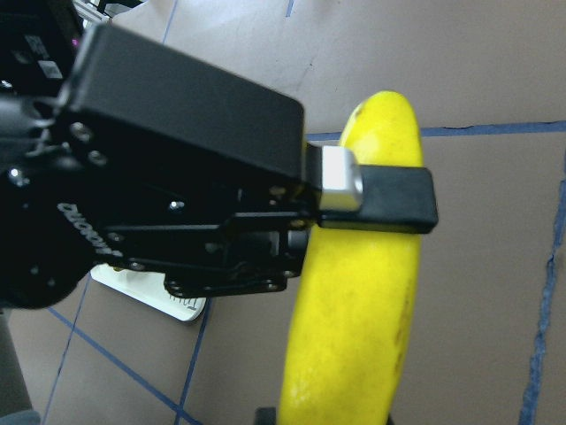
depth from camera for the surface at (294, 165)
A rough figure will do.
Answer:
114 mm
Can you measure the surface at (24, 119) to the surface at (548, 185)? A rough figure will do.
Answer:
369 mm
what depth is the surface at (117, 351) at
A rough figure will do.
Answer:
703 mm
